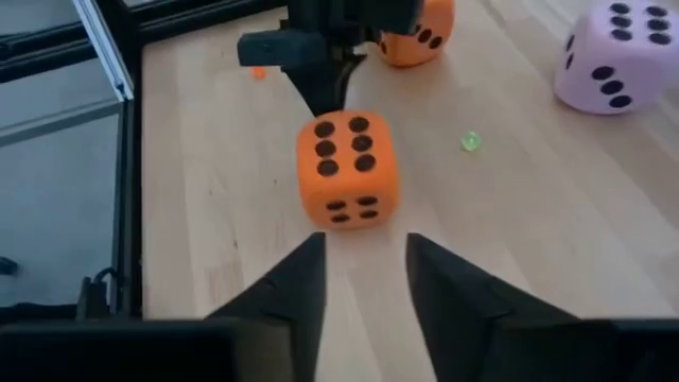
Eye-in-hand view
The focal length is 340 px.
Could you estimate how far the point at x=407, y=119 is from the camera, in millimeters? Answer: Its depth is about 387 mm.
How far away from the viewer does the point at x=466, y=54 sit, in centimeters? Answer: 42.6 cm.
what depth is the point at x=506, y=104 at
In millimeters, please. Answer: 382 mm.
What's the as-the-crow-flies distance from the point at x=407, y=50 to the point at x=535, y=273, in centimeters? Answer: ~27.1 cm
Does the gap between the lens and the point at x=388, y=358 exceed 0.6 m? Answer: No
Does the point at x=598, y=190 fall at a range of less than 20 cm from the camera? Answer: No
